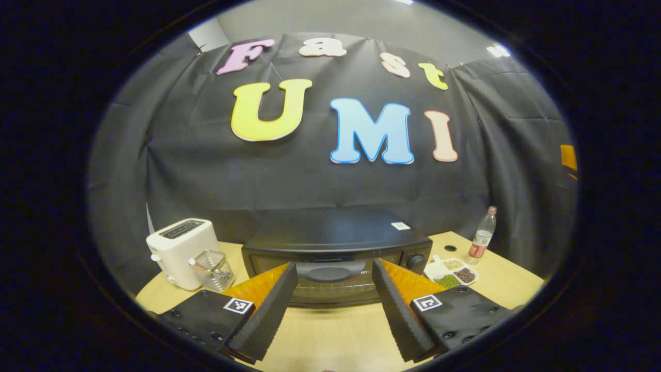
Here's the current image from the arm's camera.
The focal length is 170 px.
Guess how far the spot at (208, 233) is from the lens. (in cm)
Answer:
38.3 centimeters
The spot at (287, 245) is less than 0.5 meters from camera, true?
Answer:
yes
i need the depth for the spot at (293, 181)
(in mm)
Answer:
593 millimeters
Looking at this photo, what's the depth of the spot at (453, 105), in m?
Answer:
0.701 meters
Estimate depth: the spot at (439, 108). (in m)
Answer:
0.682 meters
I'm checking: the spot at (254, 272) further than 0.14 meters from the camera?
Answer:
yes
